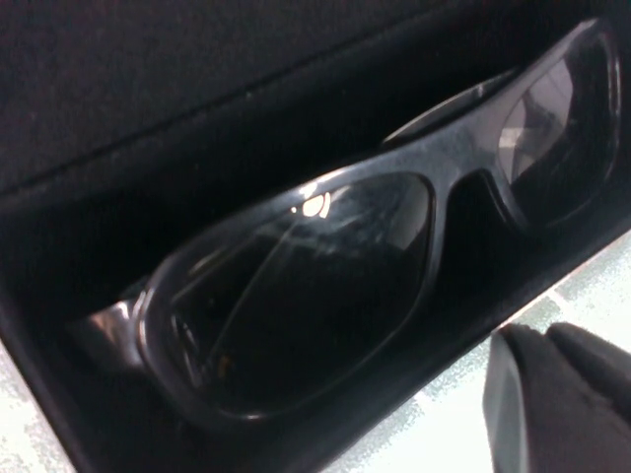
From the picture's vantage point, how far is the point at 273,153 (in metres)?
0.135

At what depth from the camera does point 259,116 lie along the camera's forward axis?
0.135 m

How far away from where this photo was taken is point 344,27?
14.4cm

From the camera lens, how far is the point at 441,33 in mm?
155

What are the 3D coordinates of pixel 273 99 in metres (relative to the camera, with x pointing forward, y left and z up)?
(0.137, 0.009, 0.034)

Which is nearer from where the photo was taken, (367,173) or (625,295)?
(367,173)

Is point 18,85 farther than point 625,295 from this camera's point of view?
No

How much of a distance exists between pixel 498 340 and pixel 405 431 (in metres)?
0.037

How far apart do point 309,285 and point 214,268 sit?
18 millimetres

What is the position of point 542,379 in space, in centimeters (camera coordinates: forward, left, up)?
(8.7, -3.3, -1.9)

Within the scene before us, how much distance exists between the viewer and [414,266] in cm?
11.6

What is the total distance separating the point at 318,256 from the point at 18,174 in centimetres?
6.0

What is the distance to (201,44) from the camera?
0.426 ft

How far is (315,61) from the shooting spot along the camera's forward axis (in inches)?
5.54

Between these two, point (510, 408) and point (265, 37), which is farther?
point (265, 37)

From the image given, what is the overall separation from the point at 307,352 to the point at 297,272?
14 millimetres

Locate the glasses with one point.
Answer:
[324,276]

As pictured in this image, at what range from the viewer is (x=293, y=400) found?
0.103 meters
